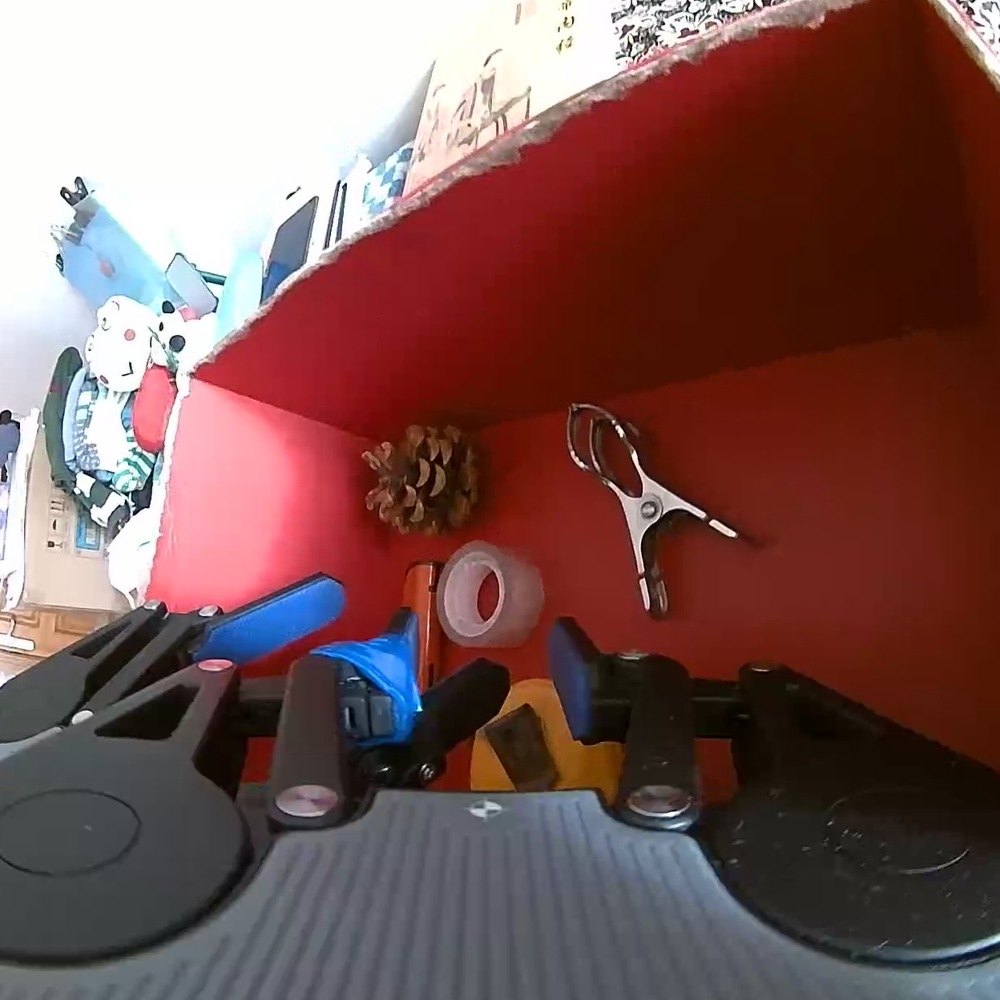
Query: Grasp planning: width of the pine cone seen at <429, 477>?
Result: 45 millimeters
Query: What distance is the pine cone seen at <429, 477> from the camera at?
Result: 248 millimeters
